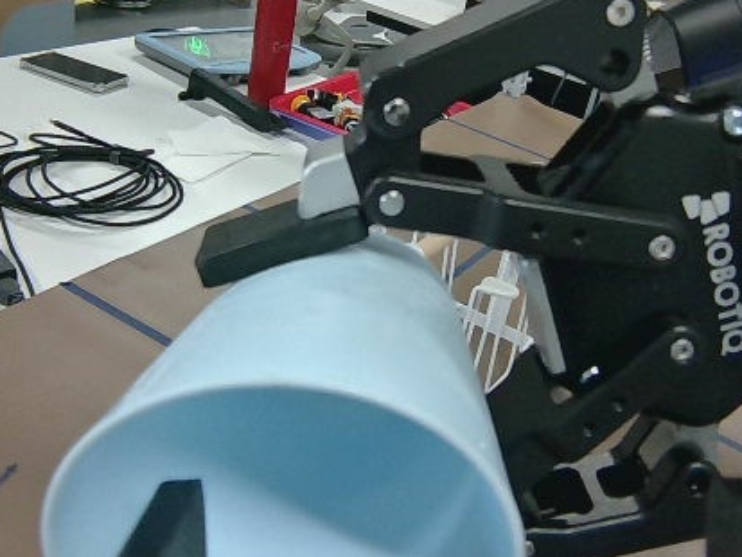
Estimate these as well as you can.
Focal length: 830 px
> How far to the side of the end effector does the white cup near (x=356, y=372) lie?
1.9 cm to the left
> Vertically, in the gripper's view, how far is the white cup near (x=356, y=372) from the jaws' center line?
3.3 cm up
